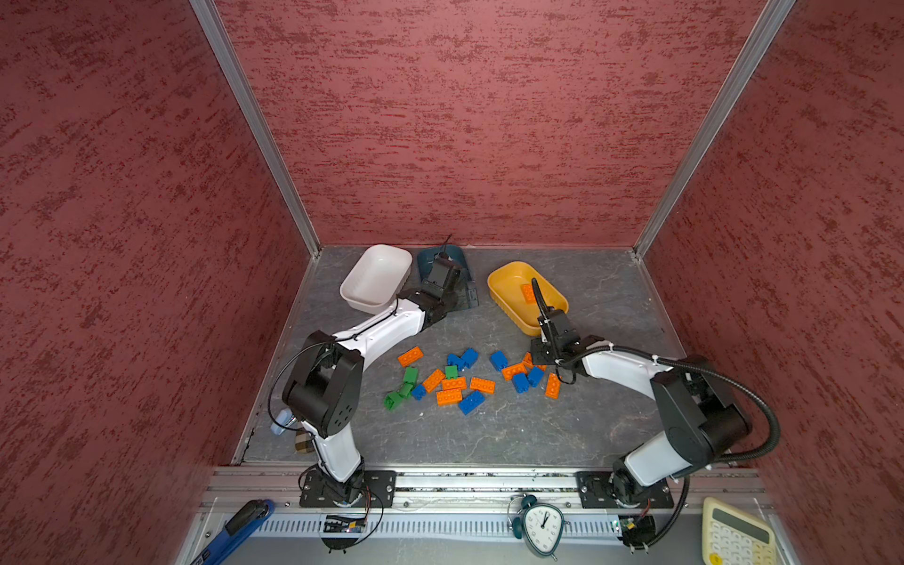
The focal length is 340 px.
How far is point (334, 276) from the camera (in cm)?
116.6
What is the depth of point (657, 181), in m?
1.06
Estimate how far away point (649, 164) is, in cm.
101.4
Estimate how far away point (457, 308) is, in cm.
83.7
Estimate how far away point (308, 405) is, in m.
0.49
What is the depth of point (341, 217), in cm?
117.7
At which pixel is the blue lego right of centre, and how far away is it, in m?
(498, 359), 0.974 m
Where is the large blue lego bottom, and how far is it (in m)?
(468, 405), 0.866 m
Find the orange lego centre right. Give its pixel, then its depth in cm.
(488, 387), 90.2 cm
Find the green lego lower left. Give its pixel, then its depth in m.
(392, 399), 0.863 m
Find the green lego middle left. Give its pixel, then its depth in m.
(403, 391), 0.891 m
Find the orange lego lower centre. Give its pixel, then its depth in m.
(443, 399), 0.873 m
